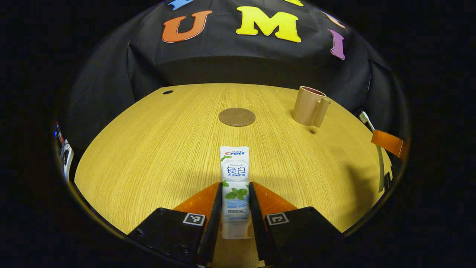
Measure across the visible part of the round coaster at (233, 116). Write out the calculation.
Physical size ~ 9.2 cm
Edges: (218, 117), (255, 117)
Size in the image = 255 - 218 = 37 px
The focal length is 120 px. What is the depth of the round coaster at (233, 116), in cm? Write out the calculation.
Depth = focal length * physical size / size in the image = 120 * 9.2 / 37 = 29.8 cm
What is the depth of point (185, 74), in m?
0.51
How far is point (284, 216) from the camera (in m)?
0.06
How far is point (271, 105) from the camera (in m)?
0.36
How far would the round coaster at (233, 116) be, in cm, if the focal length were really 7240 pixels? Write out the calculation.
Depth = focal length * physical size / size in the image = 7240 * 9.2 / 37 = 1800.2 cm
